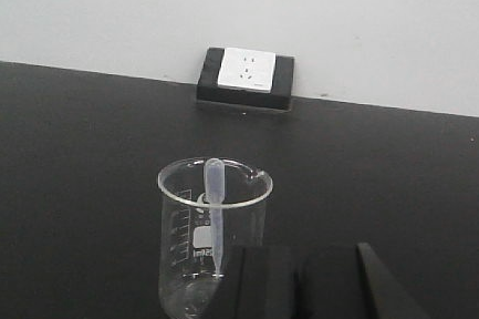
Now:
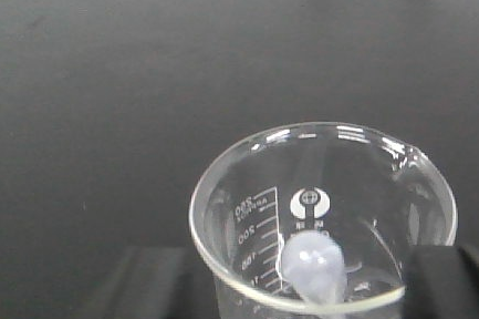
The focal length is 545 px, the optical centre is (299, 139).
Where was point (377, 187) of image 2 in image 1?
[241, 188]
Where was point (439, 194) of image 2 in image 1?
[267, 187]
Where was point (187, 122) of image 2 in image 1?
[119, 191]
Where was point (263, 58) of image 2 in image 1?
[169, 159]
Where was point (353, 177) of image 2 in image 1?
[230, 185]
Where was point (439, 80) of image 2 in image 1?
[284, 175]
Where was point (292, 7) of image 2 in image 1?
[188, 131]
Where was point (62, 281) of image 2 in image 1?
[48, 264]
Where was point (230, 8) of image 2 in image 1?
[143, 129]
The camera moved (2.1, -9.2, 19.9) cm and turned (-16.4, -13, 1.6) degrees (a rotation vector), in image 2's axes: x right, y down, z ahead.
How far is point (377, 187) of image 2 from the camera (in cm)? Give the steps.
In image 1: (241, 188)
Lens distortion: small
Corrected for the turn = (241, 188) rotated by (16.4, 13, -1.6) degrees = (365, 30)
Disparity in y = 30 - 187 = -157 px
Pixels from centre = 30 - 139 = -109 px
Depth = (focal length * move down - pixels from centre * move ahead) / disparity = (545 * (-9.2) - (-109) * 19.9) / (-157) = (-5014 - (-2169.1)) / (-157) = -2844.9 / (-157) = 18.1 cm
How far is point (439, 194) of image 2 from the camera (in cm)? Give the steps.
In image 1: (267, 187)
Lens distortion: small
Corrected for the turn = (267, 187) rotated by (16.4, 13, -1.6) degrees = (392, 27)
Disparity in y = 27 - 194 = -167 px
Pixels from centre = 27 - 139 = -112 px
Depth = (focal length * move down - pixels from centre * move ahead) / disparity = (545 * (-9.2) - (-112) * 19.9) / (-167) = (-5014 - (-2228.8)) / (-167) = -2785.2 / (-167) = 16.7 cm
